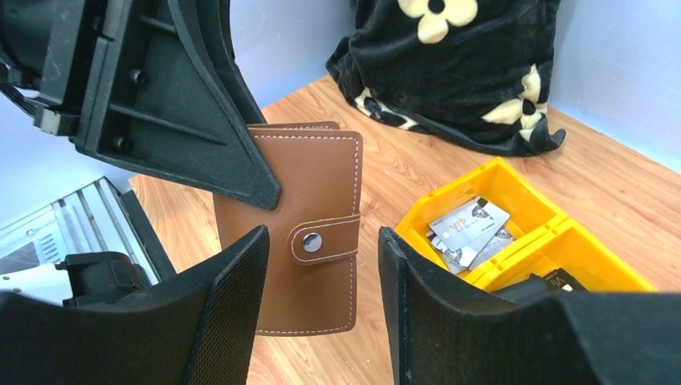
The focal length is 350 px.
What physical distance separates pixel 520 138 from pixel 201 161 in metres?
0.558

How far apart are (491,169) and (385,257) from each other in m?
0.414

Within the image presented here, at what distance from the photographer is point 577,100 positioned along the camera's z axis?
0.618m

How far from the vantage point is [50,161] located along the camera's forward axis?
1.776 ft

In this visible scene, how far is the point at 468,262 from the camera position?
1.515 feet

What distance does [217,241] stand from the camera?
0.522 meters

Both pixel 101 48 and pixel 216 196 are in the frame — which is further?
pixel 216 196

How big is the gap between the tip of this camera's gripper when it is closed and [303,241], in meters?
0.016

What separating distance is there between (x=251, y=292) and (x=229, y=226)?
6.2 cm

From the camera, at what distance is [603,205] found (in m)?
0.518

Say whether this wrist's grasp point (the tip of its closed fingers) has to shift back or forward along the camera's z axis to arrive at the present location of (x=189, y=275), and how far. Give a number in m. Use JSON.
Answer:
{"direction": "back", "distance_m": 0.058}

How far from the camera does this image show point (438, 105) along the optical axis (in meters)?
0.571

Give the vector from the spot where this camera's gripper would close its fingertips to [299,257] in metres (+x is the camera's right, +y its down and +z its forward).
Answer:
(-0.012, 0.012, 0.013)

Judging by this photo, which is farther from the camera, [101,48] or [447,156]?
[447,156]

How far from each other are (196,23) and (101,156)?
69mm

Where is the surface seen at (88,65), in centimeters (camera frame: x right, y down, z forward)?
(-10.2, -5.1, 14.0)

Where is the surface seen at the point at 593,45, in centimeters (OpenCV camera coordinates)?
(41.6, -23.7, 55.7)

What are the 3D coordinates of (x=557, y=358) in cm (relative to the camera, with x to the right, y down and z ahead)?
(2.2, 1.7, 3.5)

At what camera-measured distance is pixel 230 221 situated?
171 mm

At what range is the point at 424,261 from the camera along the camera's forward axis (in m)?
0.104

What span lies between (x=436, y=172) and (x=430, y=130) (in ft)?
0.282

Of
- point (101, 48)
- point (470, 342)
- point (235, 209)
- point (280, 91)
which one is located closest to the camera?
point (470, 342)

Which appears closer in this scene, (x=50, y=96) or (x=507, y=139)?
(x=50, y=96)

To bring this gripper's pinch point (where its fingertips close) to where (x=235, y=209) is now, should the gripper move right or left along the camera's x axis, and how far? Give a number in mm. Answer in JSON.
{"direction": "left", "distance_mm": 43}

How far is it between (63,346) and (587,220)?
2.013ft

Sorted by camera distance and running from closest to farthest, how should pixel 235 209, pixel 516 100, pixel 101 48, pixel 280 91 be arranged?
pixel 101 48
pixel 235 209
pixel 516 100
pixel 280 91

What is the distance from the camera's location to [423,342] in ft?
0.236
